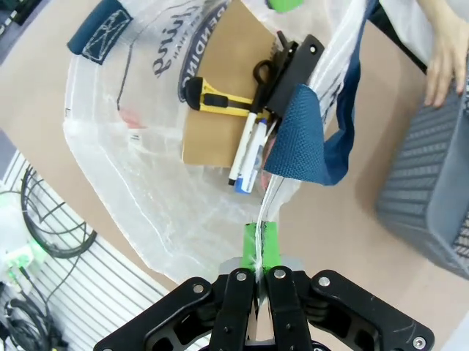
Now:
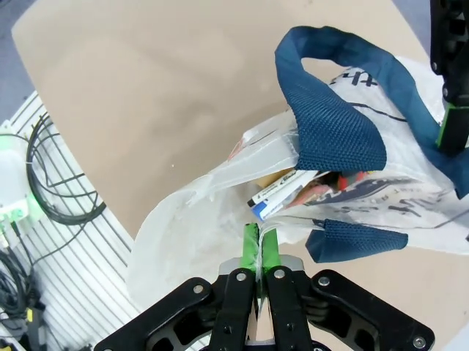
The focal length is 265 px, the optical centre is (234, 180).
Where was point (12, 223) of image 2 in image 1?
[21, 268]
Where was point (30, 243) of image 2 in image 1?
[41, 285]
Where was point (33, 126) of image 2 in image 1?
[21, 179]
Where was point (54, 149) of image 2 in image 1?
[43, 194]
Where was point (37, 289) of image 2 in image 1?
[56, 327]
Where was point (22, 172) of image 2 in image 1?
[21, 221]
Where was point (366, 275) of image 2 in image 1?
[352, 227]
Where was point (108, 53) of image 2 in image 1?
[59, 95]
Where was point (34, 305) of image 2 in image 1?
[57, 343]
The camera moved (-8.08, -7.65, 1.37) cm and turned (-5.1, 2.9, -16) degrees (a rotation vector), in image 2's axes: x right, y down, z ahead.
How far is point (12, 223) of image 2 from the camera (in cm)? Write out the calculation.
Match in image 1: (21, 268)
Lens distortion: too large to triangulate
Estimated depth ≈ 43.5 cm
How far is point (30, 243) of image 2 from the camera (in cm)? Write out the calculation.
Match in image 1: (41, 285)
Lens distortion: too large to triangulate
Estimated depth ≈ 49.2 cm
